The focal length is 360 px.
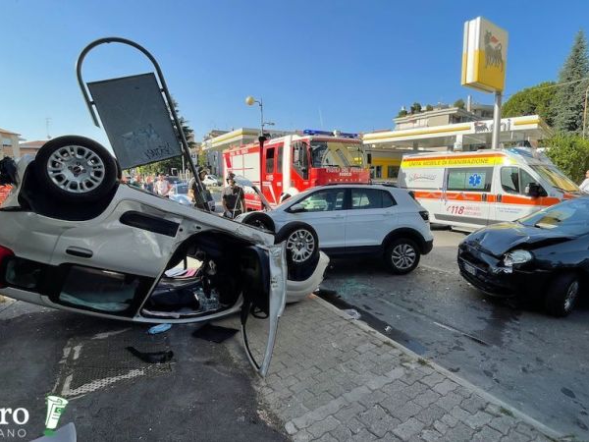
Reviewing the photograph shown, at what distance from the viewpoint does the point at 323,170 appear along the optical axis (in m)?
11.1

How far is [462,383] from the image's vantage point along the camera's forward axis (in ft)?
8.92

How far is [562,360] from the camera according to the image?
3.37 meters

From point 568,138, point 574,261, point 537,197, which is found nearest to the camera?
point 574,261

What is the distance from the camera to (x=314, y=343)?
3.46 meters

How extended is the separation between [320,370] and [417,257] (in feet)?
12.7

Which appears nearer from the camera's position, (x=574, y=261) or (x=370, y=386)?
(x=370, y=386)

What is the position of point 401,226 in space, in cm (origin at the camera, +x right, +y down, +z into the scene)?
(187, 9, 622)

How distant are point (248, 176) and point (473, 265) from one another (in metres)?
11.8

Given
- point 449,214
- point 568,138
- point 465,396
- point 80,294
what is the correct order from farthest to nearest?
point 568,138 > point 449,214 > point 80,294 > point 465,396

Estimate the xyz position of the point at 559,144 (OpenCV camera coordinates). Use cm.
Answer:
(1492, -429, 1964)

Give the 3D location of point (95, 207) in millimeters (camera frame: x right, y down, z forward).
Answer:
(-1506, -101, 2834)

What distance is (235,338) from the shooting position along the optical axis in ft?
11.9

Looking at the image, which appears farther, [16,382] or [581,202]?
[581,202]

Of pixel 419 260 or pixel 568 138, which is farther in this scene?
pixel 568 138

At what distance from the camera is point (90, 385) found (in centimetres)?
280

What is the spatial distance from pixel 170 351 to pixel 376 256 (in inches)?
156

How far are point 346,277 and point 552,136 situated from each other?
24.9 metres

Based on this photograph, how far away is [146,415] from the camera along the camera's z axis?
246cm

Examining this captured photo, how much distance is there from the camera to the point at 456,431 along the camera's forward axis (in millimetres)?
2255

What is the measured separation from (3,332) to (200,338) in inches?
76.5

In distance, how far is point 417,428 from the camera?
2295mm

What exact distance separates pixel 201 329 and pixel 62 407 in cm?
139
